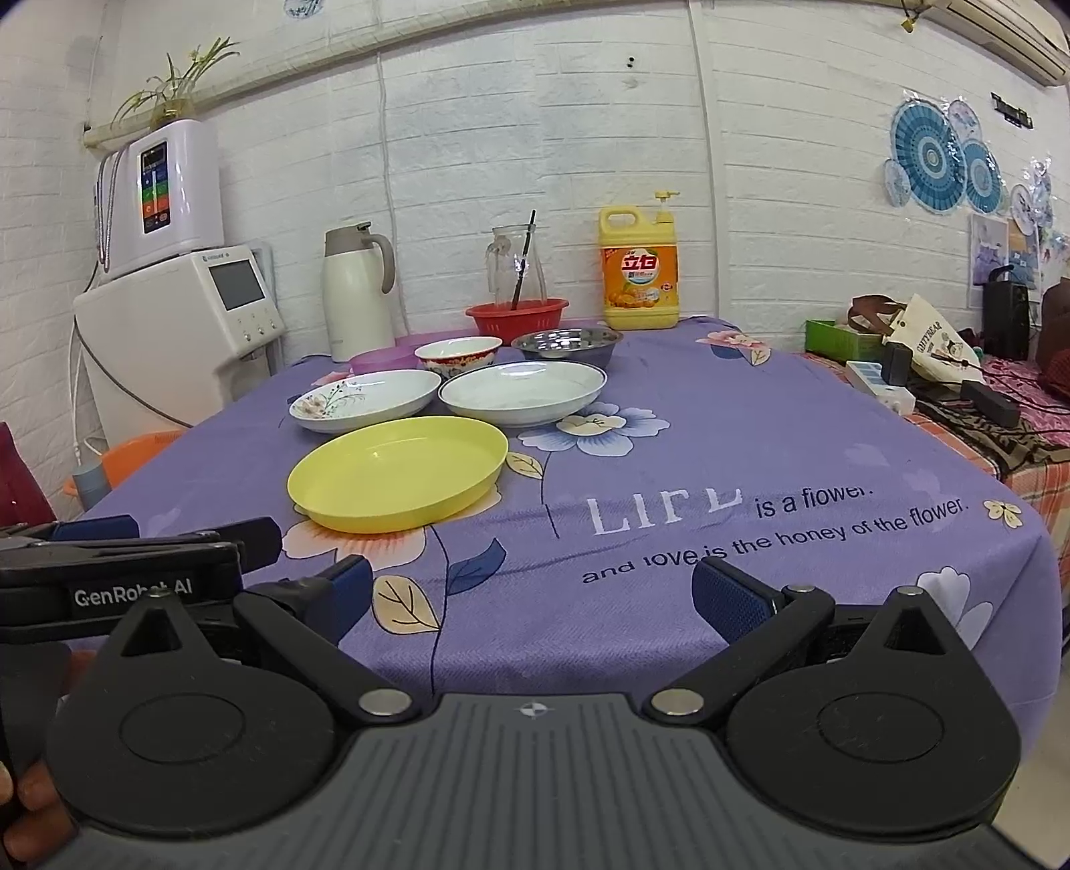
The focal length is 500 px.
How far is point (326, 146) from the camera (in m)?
0.852
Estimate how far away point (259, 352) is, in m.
0.907
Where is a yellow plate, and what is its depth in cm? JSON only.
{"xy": [397, 471], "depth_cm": 40.2}
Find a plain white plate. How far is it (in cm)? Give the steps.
Location: (521, 393)
Endpoints: (444, 404), (604, 384)
Span in the image = √((604 − 444)² + (404 − 384)²) = 161 px
True span ≈ 16.5 cm
Distance from the camera = focal length × true span ÷ span in the image = 500 × 16.5 ÷ 161 = 51.2 cm
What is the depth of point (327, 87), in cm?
80.2
